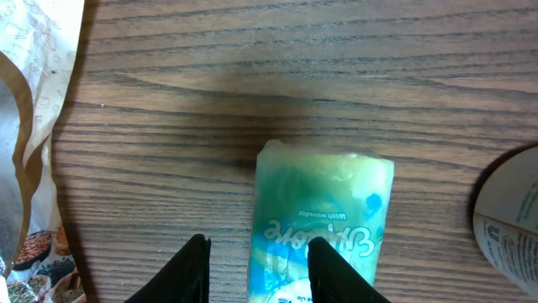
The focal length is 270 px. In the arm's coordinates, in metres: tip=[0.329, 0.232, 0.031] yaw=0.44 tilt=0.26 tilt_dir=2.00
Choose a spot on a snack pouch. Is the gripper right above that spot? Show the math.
Snack pouch: at (324, 189)
Going straight down, the gripper lands at: (265, 250)
Gap right in the image: about 0.018 m
Gap up in the image: about 0.022 m
Image right, in the arm's axes = (cos(yaw), sin(yaw)) = (cos(0.44), sin(0.44)) = (0.905, 0.426)
Image up, in the arm's axes = (-sin(yaw), cos(yaw)) = (-0.426, 0.905)
Move = gap right * image right + gap up * image up = 0.018 * (0.905, 0.426) + 0.022 * (-0.426, 0.905) = (0.007, 0.028) m
New position = tip + move = (0.329, 0.232) + (0.007, 0.028) = (0.336, 0.260) m
Length of the move = sqrt(0.007^2 + 0.028^2) = 0.029 m
Lined up (within 0.02 m)? 0.029 >= 0.02, so no
